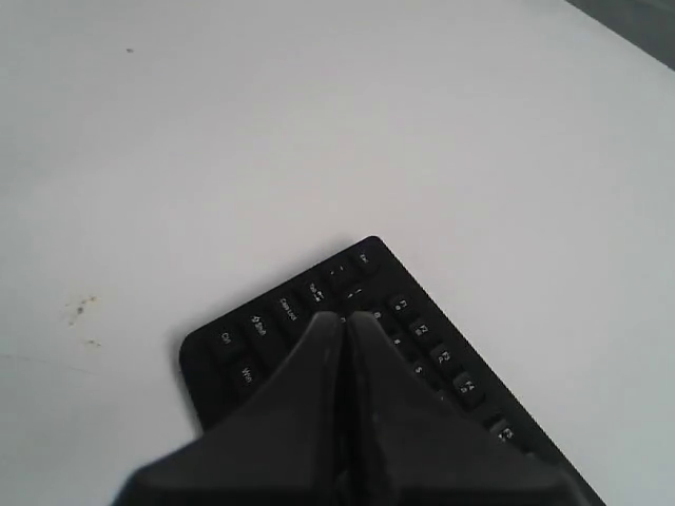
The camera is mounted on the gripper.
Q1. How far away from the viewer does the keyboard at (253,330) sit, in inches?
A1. 11.6in

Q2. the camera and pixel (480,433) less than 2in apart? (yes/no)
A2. No

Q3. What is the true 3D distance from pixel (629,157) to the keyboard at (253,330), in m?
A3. 0.337m

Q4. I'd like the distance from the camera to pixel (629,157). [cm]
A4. 42.9cm

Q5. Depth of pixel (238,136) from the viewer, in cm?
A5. 41.0cm

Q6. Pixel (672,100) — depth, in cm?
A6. 47.9cm

